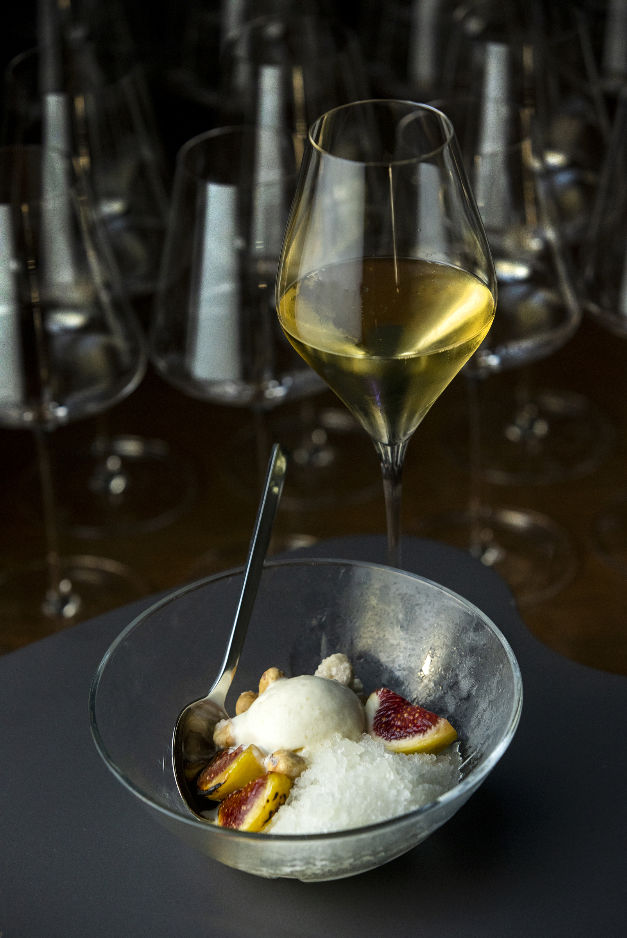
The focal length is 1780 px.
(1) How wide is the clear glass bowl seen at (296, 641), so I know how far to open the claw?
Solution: 16.1 cm
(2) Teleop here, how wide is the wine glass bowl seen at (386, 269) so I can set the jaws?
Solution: 8.0 cm
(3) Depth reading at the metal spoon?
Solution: 68.3 cm
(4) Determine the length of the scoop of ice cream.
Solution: 4.8 cm
